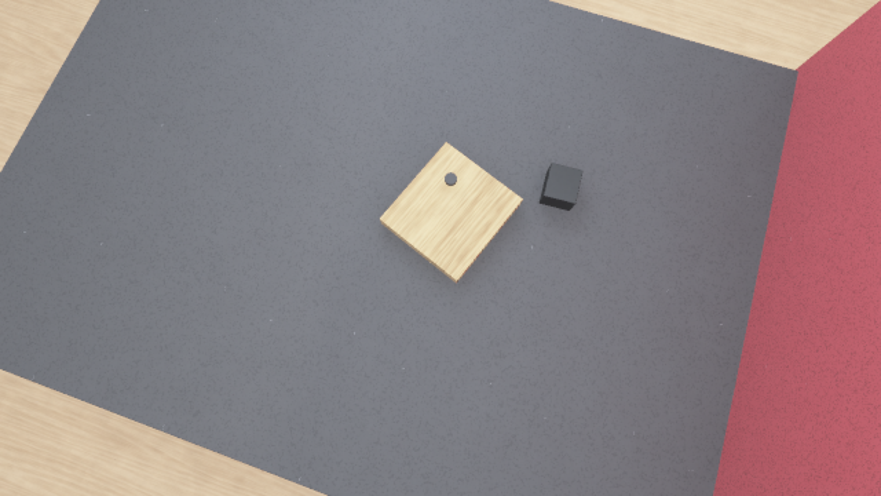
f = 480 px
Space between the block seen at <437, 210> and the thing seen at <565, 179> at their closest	4 centimeters
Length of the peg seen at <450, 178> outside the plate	1 centimeter
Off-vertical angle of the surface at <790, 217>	0 deg
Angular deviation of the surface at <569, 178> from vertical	90 deg
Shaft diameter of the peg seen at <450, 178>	2 centimeters
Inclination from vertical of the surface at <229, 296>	90 deg
